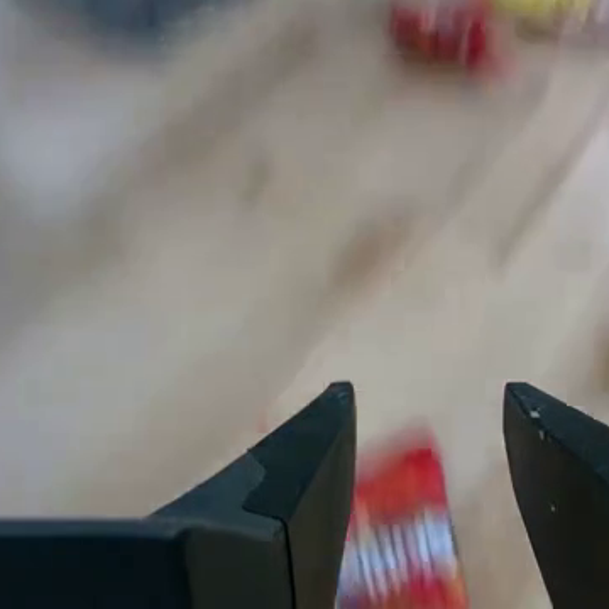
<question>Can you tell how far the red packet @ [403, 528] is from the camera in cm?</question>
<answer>20.9 cm</answer>
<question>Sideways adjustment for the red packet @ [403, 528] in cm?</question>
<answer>left 0.2 cm</answer>
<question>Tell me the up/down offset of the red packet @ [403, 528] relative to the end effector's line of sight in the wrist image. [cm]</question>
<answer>down 9.4 cm</answer>
